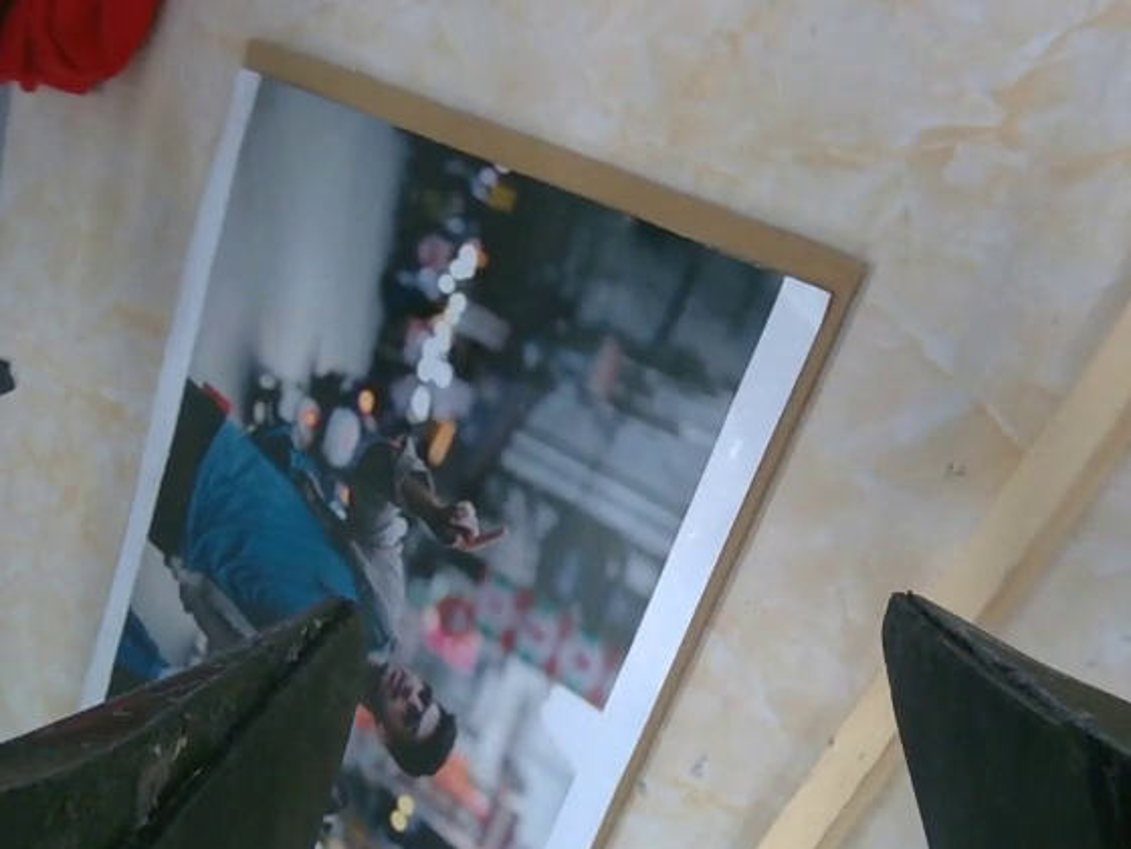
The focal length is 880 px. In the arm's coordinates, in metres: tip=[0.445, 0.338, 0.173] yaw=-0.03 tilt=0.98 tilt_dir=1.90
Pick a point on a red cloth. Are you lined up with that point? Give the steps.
Red cloth: pixel (59, 45)
Going straight down, the gripper lands at: (844, 564)
Error right in the picture ~ -0.350 m
Error up in the picture ~ 0.231 m
Picture right, in the arm's axes = (cos(yaw), sin(yaw)) = (cos(-0.03), sin(-0.03)) = (1.000, -0.030)
Picture up, in the arm's axes = (-sin(yaw), cos(yaw)) = (0.030, 1.000)
Move = error right * picture right + error up * picture up = -0.350 * (1.000, -0.030) + 0.231 * (0.030, 1.000) = (-0.343, 0.242) m
New position = tip + move = (0.445, 0.338) + (-0.343, 0.242) = (0.102, 0.580) m
Distance to move = sqrt((-0.343)**2 + 0.242**2) = 0.420 m
Lined up (within 0.02 m)? 0.420 >= 0.02, so no
